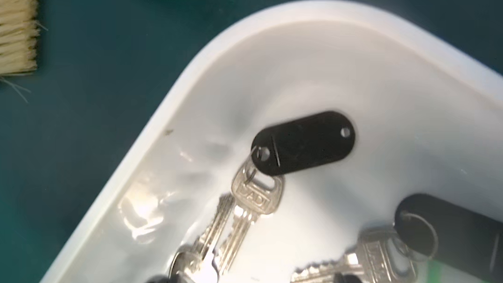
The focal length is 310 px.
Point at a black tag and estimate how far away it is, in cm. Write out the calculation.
Position in the image: (479, 245)
Edges: (452, 266), (475, 213)
Size in pixels = √((475 − 452)² + (266 − 213)²) = 58 px
Real size ≈ 2.1 cm
Depth = focal length × real size / size in pixels = 310 × 2.1 / 58 = 11.2 cm
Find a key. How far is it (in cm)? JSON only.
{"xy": [258, 199], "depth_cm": 15.0}
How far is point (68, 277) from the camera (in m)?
0.105
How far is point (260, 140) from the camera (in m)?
0.146
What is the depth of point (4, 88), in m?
0.211
